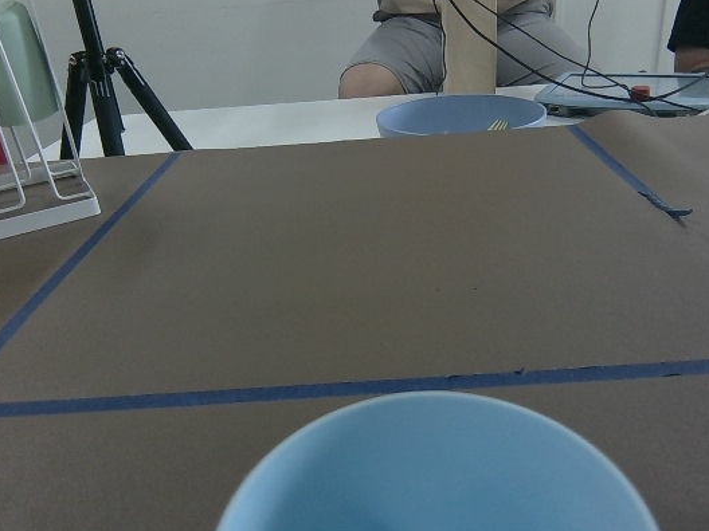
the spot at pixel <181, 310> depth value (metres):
0.357
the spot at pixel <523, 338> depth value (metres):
0.302
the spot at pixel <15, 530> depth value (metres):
0.228
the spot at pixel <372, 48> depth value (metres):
1.384
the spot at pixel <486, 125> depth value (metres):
0.786
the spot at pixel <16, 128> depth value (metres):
0.523
